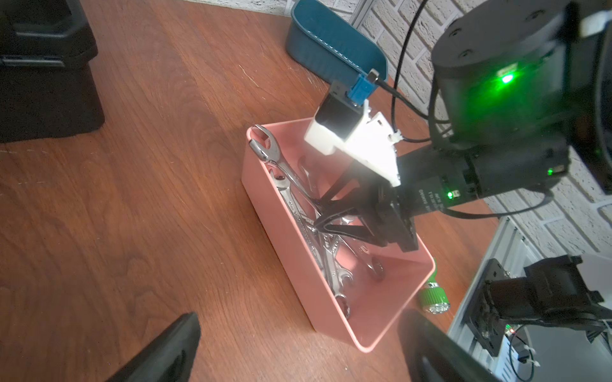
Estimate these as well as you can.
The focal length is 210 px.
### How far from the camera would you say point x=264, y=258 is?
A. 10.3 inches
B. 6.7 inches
A. 10.3 inches

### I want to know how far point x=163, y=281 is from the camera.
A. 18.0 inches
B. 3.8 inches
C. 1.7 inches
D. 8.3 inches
D. 8.3 inches

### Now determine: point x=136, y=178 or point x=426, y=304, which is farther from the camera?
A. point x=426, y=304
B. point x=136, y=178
A. point x=426, y=304

